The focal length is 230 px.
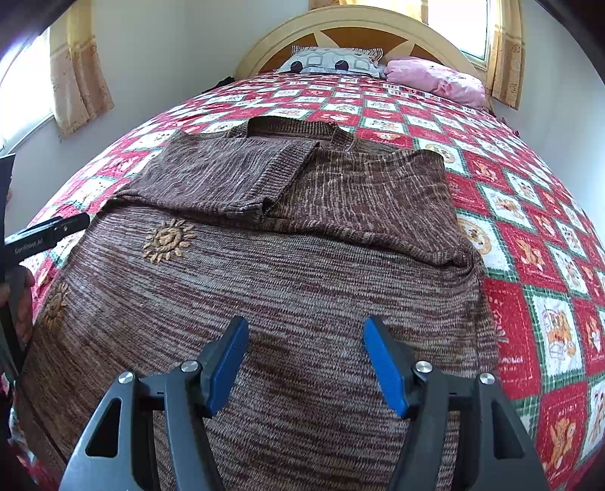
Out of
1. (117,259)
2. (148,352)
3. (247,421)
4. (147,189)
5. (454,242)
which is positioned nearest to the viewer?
(247,421)

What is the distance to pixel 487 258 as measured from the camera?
5.92 inches

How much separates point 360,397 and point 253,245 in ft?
0.401

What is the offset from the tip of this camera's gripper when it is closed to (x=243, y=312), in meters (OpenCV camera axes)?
(-0.036, -0.005, 0.001)

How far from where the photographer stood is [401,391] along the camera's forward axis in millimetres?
63

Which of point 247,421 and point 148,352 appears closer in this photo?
point 247,421

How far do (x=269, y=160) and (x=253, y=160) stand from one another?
0.69 inches

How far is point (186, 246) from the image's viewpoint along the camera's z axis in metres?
0.168

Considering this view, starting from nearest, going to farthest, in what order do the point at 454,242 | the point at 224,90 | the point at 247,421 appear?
1. the point at 247,421
2. the point at 454,242
3. the point at 224,90

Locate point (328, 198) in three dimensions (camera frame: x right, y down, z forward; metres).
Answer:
(0.020, -0.050, 0.188)

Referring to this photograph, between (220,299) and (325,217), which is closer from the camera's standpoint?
(220,299)

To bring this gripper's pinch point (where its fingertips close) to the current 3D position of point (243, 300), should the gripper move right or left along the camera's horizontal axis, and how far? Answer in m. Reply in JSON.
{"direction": "left", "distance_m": 0.038}

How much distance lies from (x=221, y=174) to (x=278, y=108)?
0.985ft

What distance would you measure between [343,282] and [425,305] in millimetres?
52

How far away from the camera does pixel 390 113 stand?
41.8 centimetres

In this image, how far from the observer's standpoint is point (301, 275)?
14.5cm

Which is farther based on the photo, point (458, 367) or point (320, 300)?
point (320, 300)

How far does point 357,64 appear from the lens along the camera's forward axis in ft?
2.927

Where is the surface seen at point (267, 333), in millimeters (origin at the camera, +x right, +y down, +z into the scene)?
(-20, 40, 120)

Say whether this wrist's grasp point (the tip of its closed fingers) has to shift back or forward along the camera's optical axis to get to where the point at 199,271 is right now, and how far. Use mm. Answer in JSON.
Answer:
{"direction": "forward", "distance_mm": 24}

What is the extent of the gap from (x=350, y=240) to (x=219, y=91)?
0.990m

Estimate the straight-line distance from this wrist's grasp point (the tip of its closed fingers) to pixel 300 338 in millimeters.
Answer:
13

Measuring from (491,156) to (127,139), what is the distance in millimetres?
882

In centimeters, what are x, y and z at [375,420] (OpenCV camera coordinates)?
(3.2, 7.4, 8.4)

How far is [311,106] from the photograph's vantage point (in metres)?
0.427

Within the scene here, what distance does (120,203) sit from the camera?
0.223 metres

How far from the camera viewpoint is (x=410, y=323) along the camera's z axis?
11.5 cm
